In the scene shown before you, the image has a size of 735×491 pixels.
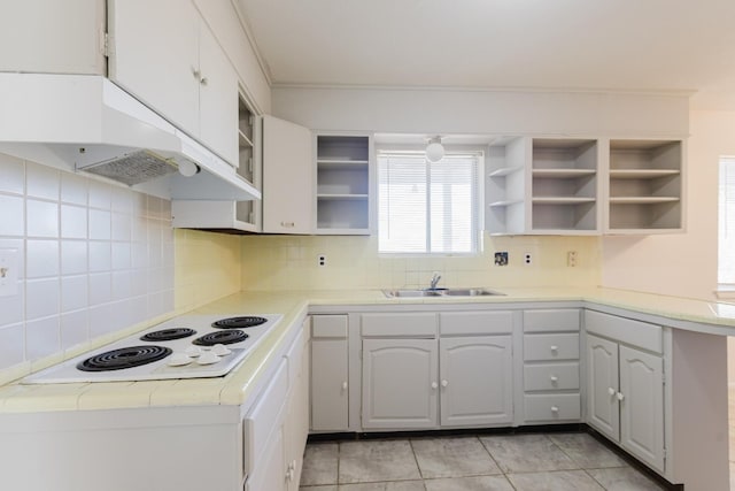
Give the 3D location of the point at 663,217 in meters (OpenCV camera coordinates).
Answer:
(2.32, -0.22, 2.82)

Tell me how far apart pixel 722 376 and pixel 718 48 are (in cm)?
189

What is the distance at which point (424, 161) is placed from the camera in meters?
2.97

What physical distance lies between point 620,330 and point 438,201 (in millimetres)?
1534

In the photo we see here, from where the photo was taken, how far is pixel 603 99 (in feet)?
8.86

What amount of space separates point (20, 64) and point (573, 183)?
3.24 meters

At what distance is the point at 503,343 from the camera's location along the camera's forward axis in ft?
7.61

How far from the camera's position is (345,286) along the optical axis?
2834 millimetres

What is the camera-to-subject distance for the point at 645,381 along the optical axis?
1886 mm

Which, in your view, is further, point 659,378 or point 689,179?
point 689,179

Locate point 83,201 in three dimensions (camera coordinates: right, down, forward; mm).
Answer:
(-900, -138, 1137)

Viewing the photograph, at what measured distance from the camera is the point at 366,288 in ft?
9.30

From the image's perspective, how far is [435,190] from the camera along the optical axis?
9.83 ft

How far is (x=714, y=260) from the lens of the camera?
9.82 ft

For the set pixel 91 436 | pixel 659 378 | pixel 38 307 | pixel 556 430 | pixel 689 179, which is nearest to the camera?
pixel 91 436

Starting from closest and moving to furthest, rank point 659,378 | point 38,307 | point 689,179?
point 38,307
point 659,378
point 689,179

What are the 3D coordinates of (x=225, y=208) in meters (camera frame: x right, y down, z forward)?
(-0.67, -0.17, 1.71)

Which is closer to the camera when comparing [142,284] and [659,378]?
[142,284]

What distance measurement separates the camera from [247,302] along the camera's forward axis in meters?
2.12

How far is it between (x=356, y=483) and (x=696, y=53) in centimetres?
320

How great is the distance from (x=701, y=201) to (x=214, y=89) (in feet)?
12.3

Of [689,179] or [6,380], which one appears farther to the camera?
[689,179]

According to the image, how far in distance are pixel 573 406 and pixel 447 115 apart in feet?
7.11
